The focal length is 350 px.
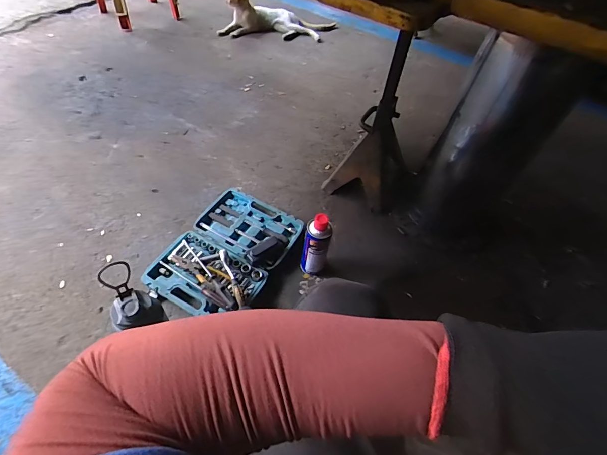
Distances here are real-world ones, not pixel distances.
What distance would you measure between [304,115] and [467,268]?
797 mm

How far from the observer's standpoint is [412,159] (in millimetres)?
1250

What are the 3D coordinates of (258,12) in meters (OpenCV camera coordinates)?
(-0.224, -1.079, 1.708)

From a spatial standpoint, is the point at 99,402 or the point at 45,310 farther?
the point at 45,310

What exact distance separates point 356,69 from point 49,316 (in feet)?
4.644

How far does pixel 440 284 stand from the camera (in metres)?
0.989

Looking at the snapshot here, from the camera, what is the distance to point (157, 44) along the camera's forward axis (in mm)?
1567

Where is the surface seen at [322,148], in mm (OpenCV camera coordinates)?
(67, -284, 1244)

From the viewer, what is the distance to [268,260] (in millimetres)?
935

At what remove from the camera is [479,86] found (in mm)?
766

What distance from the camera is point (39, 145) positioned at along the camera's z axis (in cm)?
115.5

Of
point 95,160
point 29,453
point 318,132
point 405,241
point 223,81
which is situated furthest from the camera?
point 223,81

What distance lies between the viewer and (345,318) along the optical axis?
0.216 meters

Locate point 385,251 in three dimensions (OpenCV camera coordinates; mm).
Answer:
(240, 69, 1022)

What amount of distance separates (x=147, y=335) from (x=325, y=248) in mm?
658

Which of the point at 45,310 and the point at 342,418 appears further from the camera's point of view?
the point at 45,310

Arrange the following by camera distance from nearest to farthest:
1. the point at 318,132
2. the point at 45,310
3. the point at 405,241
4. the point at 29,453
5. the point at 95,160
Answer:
the point at 29,453 → the point at 45,310 → the point at 405,241 → the point at 95,160 → the point at 318,132

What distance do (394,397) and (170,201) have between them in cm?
100.6

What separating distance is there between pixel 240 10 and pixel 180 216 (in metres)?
1.175

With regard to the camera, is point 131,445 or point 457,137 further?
point 457,137

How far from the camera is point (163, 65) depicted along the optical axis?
148.9 cm

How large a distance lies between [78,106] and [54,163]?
0.307 metres

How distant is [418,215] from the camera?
3.461ft
